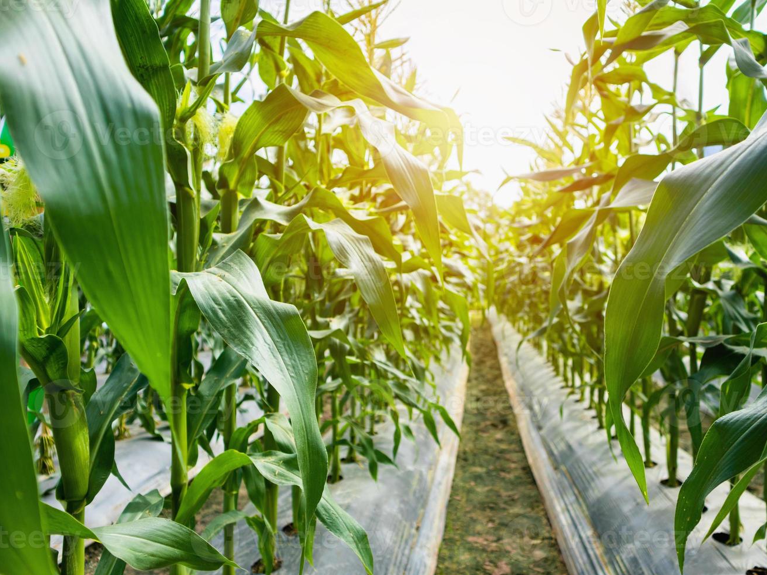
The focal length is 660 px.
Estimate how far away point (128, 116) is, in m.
0.762
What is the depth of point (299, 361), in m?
1.067
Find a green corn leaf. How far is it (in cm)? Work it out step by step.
Location: (268, 353)
Opposite edges: (222, 262), (323, 487)
Apparent span = sqrt((323 - 222)**2 + (487 - 262)**2) = 247 px
Real span ~ 40.0 cm
Depth = focal length * real span / apparent span = 660 * 40.0 / 247 = 106.9 cm
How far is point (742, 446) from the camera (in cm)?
110.8
